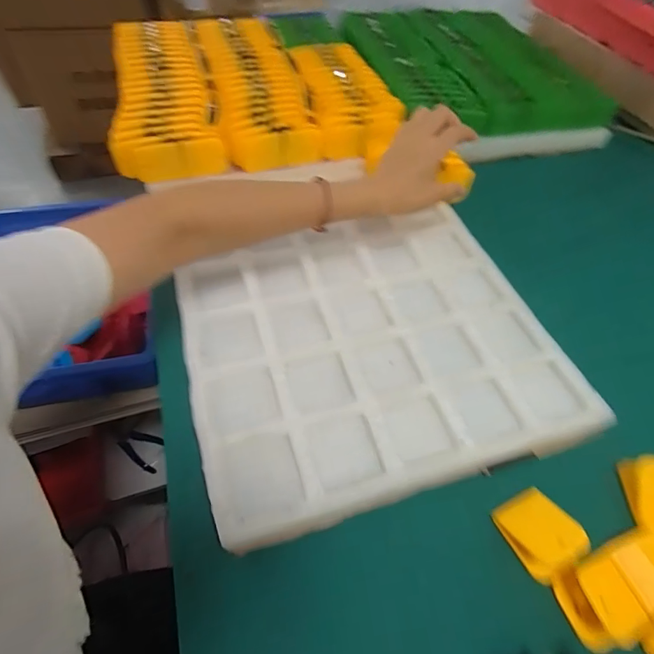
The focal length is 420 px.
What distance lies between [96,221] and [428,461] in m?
0.31

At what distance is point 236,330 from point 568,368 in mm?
327

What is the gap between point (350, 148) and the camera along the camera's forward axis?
59.8 centimetres

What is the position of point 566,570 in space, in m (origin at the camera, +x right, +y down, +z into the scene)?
(0.181, 0.184, 0.322)

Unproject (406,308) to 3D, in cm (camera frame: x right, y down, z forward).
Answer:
(8.5, -2.0, 45.4)

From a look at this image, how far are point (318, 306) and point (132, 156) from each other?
0.30m

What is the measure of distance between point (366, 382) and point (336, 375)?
2.8 cm

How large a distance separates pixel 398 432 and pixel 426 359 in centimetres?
9.1

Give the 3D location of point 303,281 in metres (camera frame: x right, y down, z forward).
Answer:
(-0.026, -0.050, 0.461)

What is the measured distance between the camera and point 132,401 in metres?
0.51

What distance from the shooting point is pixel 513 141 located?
2.226ft

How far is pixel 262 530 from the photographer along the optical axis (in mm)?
313

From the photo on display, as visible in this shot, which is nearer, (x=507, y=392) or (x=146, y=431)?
(x=507, y=392)

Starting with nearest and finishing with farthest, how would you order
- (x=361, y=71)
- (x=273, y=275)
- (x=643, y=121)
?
(x=273, y=275) < (x=361, y=71) < (x=643, y=121)

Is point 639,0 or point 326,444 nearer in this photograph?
point 326,444

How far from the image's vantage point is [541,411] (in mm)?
384

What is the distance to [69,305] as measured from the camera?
24.7 centimetres

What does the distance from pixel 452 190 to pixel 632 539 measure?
36.1 centimetres

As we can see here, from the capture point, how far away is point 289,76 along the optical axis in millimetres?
657

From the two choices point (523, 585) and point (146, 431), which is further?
point (146, 431)

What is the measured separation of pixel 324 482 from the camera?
1.089 ft

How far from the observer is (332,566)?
352 mm

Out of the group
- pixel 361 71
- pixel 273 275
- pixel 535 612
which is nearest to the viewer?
pixel 535 612
